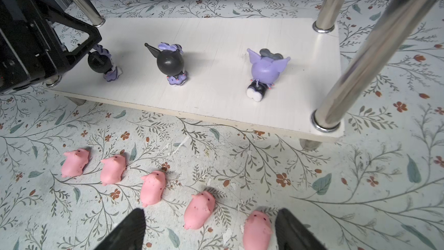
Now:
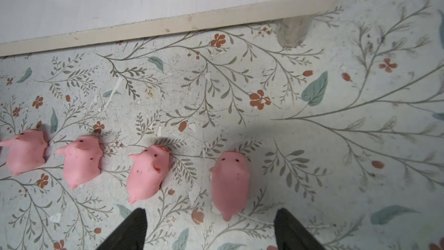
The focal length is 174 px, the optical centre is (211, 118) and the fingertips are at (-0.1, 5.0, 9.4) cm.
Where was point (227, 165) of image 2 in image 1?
[257, 220]
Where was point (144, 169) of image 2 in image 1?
[199, 207]
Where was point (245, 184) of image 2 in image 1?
[267, 239]
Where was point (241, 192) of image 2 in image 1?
[264, 244]
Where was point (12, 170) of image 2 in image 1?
[103, 181]
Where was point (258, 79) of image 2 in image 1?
[284, 165]
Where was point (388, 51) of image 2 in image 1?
[373, 171]
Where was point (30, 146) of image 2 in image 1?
[119, 167]
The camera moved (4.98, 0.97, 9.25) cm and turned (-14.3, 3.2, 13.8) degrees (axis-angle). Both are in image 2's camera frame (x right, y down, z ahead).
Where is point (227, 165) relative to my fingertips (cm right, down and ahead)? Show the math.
Same point in image 1: (257, 220)
Lens distortion: small
Without the rotation = (257, 220) rotated by (14.3, -3.2, -13.8) degrees = (259, 157)
Shift in x = 259 - 227 = 32 px
Pixels from centre = 259 - 211 = 48 px
Depth = (focal length * move right - pixels from centre * move ahead) / shift = (174 * 4.98 - 48 * 9.25) / 32 = (866.52 - 444) / 32 = 422.52 / 32 = 13.2 cm
Right of the camera ~ 1.2 cm
Down from the camera ~ 3.3 cm
Offset = (right, down, depth) - fingertips = (1.2, 3.3, 13.2) - (-0.1, 5.0, 9.4) = (1.3, -1.7, 3.8) cm
Between the fingers? no
